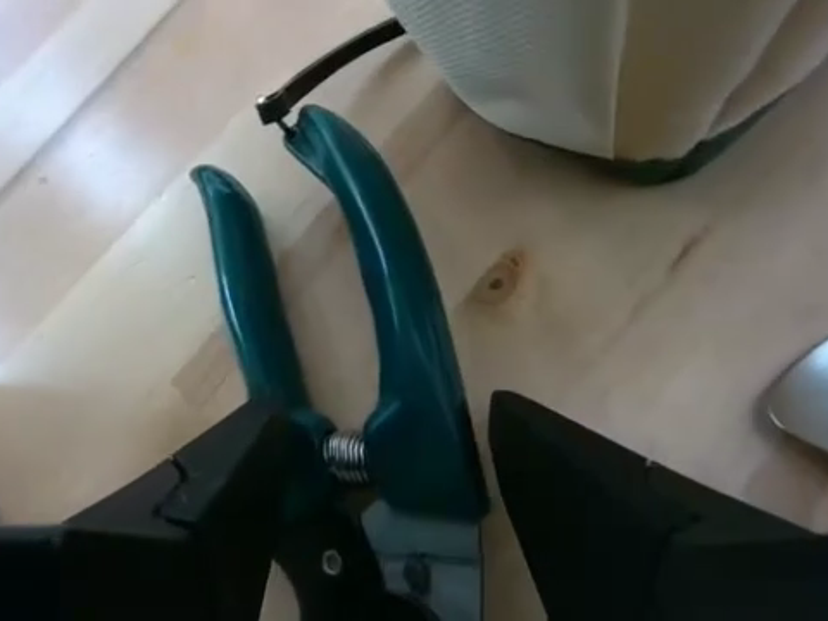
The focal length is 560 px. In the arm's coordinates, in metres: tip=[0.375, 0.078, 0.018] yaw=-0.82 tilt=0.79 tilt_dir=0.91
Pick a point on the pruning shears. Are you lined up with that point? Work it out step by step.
Pruning shears: pixel (409, 345)
Spot straight below the gripper: (392, 412)
Error right in the image ≈ 0.004 m
Error up in the image ≈ 0.007 m
Image right, in the arm's axes = (cos(yaw), sin(yaw)) = (cos(-0.82), sin(-0.82)) = (0.682, -0.731)
Image up, in the arm's axes = (-sin(yaw), cos(yaw)) = (0.731, 0.682)
Move = error right × image right + error up × image up = 0.004 × (0.682, -0.731) + 0.007 × (0.731, 0.682) = (0.008, 0.002) m
New position = tip + move = (0.375, 0.078) + (0.008, 0.002) = (0.383, 0.080) m
Length of the move = √(0.008² + 0.002²) = 0.008 m
Lined up (within 0.02 m)? 0.008 < 0.02, so yes
